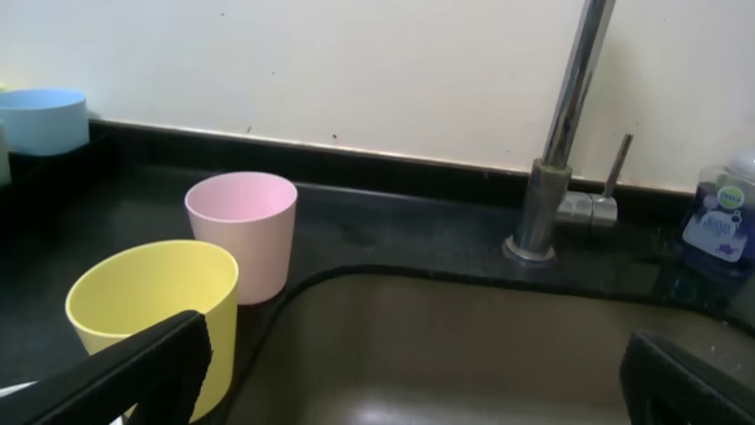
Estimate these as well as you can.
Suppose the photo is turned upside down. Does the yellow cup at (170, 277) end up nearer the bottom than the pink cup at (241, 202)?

No

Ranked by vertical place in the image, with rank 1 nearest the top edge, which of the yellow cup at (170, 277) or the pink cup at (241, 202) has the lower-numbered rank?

The pink cup

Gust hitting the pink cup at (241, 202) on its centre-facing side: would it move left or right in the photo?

Left

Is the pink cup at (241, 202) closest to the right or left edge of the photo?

Left

